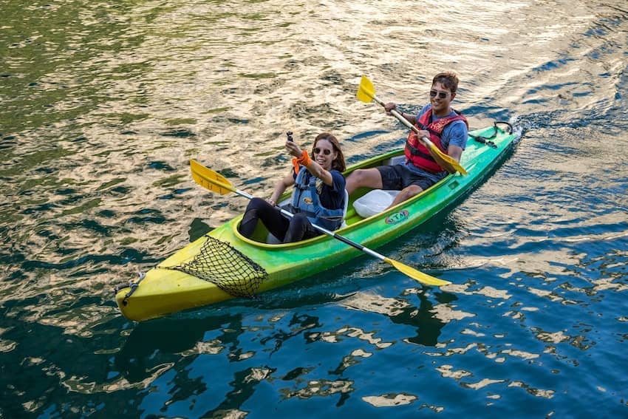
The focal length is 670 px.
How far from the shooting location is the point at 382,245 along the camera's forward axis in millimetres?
7523

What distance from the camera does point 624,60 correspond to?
45.5 ft

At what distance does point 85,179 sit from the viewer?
29.7ft

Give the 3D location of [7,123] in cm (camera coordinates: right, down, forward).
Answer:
(-486, -136, 1058)

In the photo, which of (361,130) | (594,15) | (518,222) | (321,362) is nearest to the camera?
(321,362)

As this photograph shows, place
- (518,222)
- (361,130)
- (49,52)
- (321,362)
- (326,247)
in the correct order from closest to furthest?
1. (321,362)
2. (326,247)
3. (518,222)
4. (361,130)
5. (49,52)

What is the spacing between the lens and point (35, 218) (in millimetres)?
8023

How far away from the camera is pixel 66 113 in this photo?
11.0m

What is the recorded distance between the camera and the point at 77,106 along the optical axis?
1133 cm

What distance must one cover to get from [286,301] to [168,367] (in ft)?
4.51

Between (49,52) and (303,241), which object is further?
(49,52)

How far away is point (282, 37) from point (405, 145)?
739 centimetres

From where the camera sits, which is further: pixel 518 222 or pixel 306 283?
pixel 518 222

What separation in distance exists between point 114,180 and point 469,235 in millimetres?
4762

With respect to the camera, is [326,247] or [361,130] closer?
[326,247]

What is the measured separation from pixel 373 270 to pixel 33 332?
3.42 meters

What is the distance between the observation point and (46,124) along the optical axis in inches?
417

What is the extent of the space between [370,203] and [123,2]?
11.7m

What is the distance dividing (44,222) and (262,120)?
14.1 feet

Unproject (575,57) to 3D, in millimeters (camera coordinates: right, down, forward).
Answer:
(5502, -3206, 14055)

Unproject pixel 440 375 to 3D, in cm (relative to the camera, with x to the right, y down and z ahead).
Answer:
(108, 142, 570)

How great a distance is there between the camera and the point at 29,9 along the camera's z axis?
15953mm

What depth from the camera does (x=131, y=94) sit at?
11914mm
